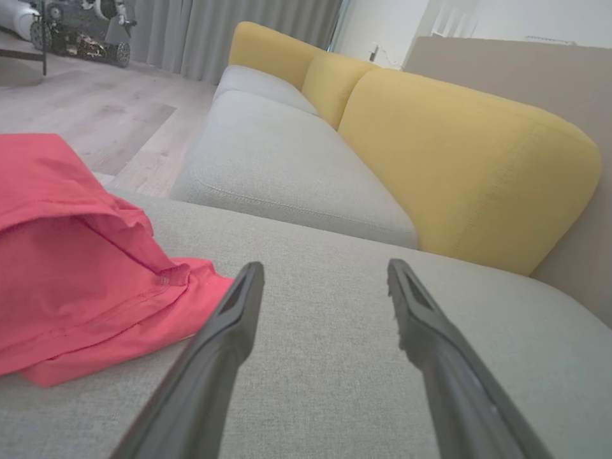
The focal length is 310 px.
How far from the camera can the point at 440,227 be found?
745 mm

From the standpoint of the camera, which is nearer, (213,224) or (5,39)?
(213,224)

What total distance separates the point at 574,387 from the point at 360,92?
54.40 inches

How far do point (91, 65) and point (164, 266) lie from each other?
303.1 centimetres

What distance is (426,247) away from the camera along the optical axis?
2.551ft

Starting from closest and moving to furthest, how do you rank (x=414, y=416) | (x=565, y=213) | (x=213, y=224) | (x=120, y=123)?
(x=414, y=416), (x=213, y=224), (x=565, y=213), (x=120, y=123)

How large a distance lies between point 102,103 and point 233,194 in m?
1.713

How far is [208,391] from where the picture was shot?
2.38 inches

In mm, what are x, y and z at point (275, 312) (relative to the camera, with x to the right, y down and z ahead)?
(-29, 79, 297)

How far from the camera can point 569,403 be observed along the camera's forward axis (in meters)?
0.310

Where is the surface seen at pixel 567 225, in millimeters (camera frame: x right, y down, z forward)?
(637, -11, 709)

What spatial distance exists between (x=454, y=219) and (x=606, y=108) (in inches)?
19.30

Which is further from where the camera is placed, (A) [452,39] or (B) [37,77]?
(B) [37,77]

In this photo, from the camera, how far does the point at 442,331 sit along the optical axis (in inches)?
2.78

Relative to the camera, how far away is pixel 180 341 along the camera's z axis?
0.241m

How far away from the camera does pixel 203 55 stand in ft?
10.877

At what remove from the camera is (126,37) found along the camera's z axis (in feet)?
9.042

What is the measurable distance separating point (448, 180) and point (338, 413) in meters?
0.666

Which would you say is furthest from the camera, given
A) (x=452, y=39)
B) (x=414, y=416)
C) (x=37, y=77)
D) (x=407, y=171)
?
(x=37, y=77)

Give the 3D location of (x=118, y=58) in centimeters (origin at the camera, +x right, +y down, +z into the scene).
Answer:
(-160.4, -146.6, 275.0)

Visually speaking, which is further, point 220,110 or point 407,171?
point 220,110

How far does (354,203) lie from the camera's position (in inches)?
27.87

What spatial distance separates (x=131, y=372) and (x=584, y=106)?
111.2 centimetres
